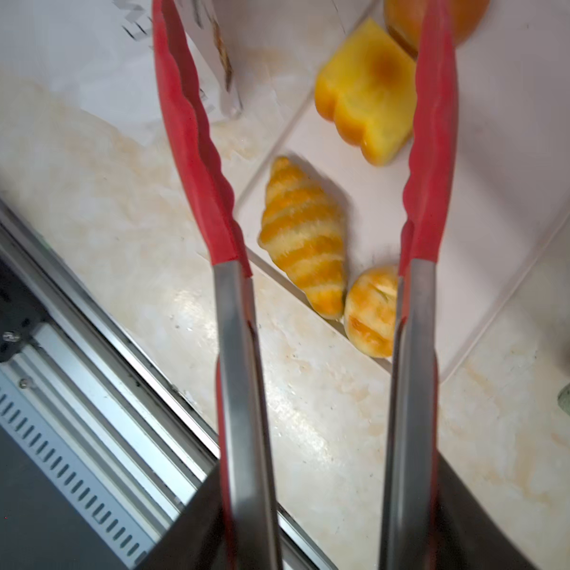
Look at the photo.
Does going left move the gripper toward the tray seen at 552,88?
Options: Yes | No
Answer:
No
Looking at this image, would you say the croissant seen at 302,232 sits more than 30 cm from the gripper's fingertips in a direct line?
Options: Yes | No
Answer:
No
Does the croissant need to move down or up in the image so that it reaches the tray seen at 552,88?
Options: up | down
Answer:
up
